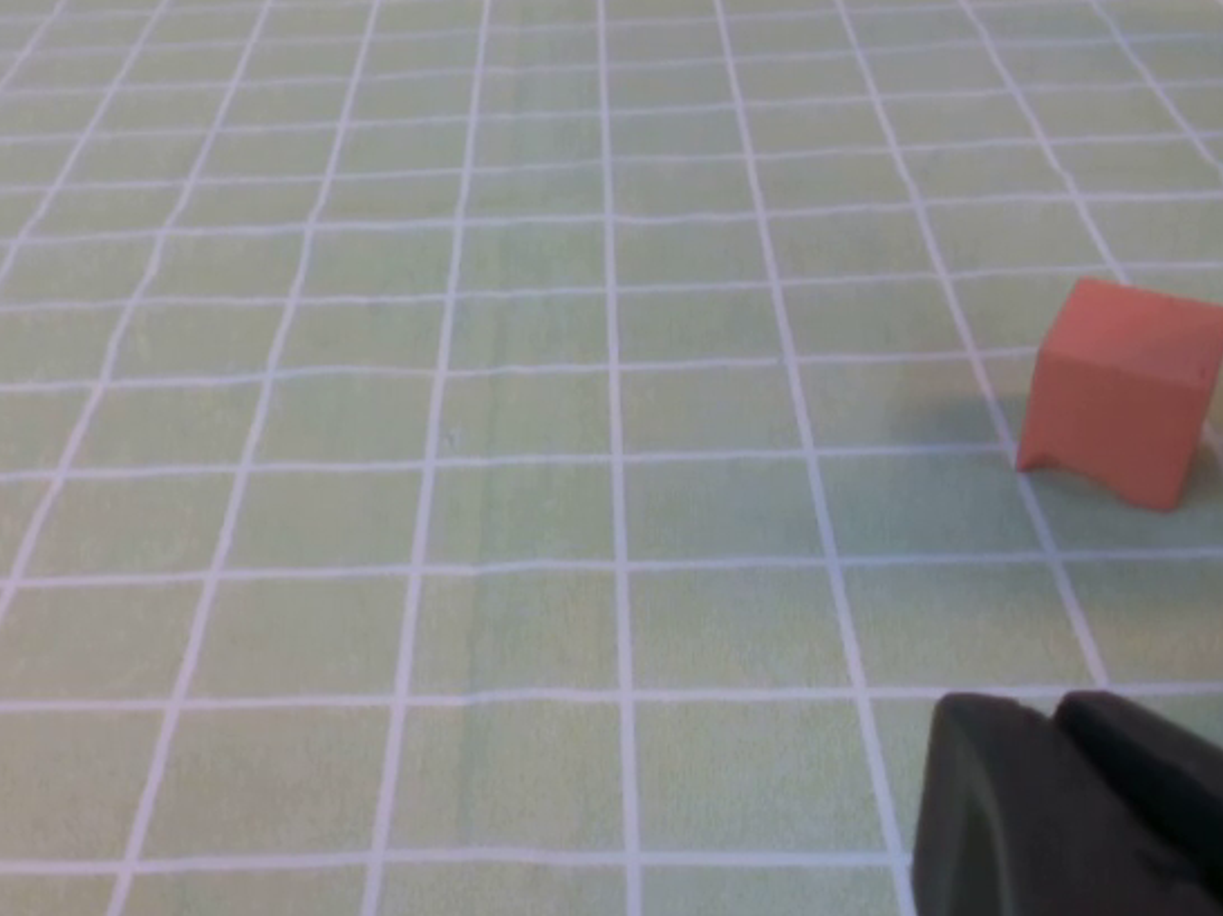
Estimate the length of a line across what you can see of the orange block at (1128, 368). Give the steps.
Physical size ≈ 4.7 cm
Endpoints: (1094, 481), (1151, 292)
Size in the image = √((1151 − 1094)² + (481 − 292)²) = 197 px
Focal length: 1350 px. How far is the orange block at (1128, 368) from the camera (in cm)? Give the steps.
Depth = focal length × physical size / size in the image = 1350 × 4.7 / 197 = 32.2 cm
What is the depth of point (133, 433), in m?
0.380
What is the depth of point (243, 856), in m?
0.271
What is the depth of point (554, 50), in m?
0.557
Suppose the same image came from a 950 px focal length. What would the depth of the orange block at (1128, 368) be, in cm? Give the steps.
Depth = focal length × physical size / size in the image = 950 × 4.7 / 197 = 22.7 cm
